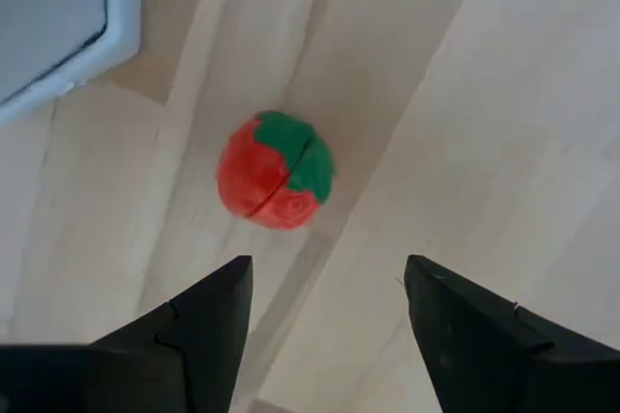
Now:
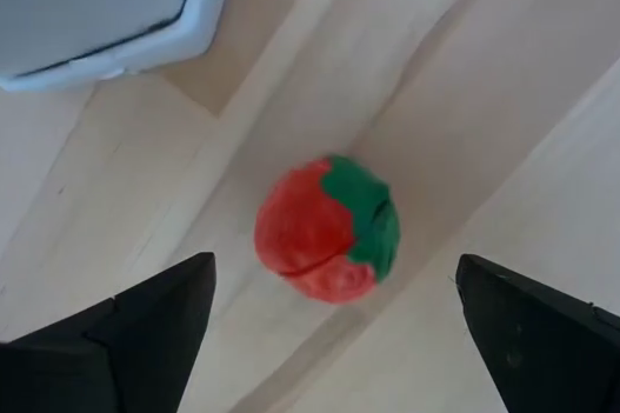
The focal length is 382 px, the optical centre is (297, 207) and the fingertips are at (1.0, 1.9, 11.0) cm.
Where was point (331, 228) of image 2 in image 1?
[270, 169]
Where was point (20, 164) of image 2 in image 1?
[11, 186]
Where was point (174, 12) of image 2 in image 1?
[101, 24]
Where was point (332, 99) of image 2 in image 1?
[254, 65]
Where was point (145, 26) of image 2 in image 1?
[80, 42]
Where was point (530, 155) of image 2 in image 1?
[425, 75]
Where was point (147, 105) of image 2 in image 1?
[104, 107]
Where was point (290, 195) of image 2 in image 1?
[234, 153]
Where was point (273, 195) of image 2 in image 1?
[222, 156]
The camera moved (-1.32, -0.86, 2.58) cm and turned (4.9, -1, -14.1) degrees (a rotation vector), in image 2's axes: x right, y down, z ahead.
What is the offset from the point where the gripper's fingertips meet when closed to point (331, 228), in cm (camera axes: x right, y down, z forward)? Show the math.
Same point in image 1: (270, 169)
Lens distortion: small
Without the rotation = (270, 169) rotated by (-4.9, 1, 14.1) degrees = (283, 197)
Disparity in x = 283 − 331 = -48 px
Pixels from centre = 283 − 297 = -14 px
Depth = (focal length × move right − pixels from centre × move ahead) / disparity = (382 × (-1.32) − (-14) × 2.58) / (-48) = (-504.24 − (-36.12)) / (-48) = -468.12 / (-48) = 9.8 cm
Right of the camera = (x − centre x) × depth / focal length = (331 − 297) × 9.8 / 382 = 0.9 cm
Down from the camera = (y − centre y) × depth / focal length = (228 − 207) × 9.8 / 382 = 0.5 cm
Offset = (right, down, depth) − fingertips = (0.9, 0.5, 9.8) − (1.0, 1.9, 11.0) = (-0.1, -1.4, -1.2) cm
Between the fingers? maybe
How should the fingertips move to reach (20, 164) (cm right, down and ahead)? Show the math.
Same point in image 1: (11, 186)
Lens distortion: small
Without the rotation = (11, 186) rotated by (-4.9, 1, 14.1) degrees = (33, 152)
Disparity in x = 33 − 20 = 13 px
Pixels from centre = 33 − 297 = -264 px
Depth = (focal length × move right − pixels from centre × move ahead) / disparity = (382 × (-1.32) − (-264) × 2.58) / 13 = (-504.24 − (-681.12)) / 13 = 176.88 / 13 = 13.6 cm
Right of the camera ≈ -10.0 cm
Down from the camera ≈ -1.6 cm
Offset = (right, down, depth) − fingertips = (-10.0, -1.6, 13.6) − (1.0, 1.9, 11.0) = (-11.0, -3.5, 2.6) cm
Between the fingers? no
